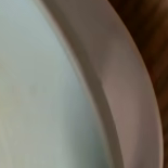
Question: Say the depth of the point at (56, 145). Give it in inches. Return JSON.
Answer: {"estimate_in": 4.8}

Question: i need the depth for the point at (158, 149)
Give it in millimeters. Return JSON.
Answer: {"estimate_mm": 136}

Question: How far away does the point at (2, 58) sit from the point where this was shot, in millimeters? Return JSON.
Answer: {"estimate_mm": 124}

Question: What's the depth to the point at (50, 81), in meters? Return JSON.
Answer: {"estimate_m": 0.117}

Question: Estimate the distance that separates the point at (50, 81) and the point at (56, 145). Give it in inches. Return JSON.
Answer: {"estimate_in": 0.9}

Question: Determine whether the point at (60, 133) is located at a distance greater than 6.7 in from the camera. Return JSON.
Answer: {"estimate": false}

